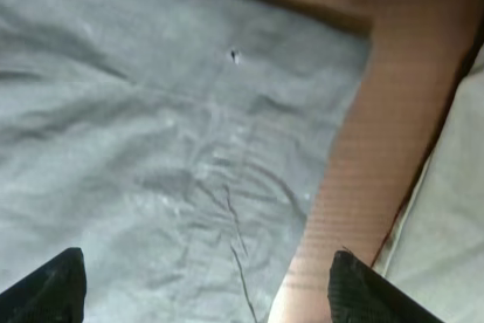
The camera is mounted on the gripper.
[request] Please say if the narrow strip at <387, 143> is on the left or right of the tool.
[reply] right
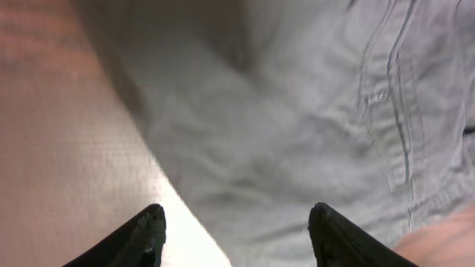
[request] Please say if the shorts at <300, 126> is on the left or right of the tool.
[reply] right
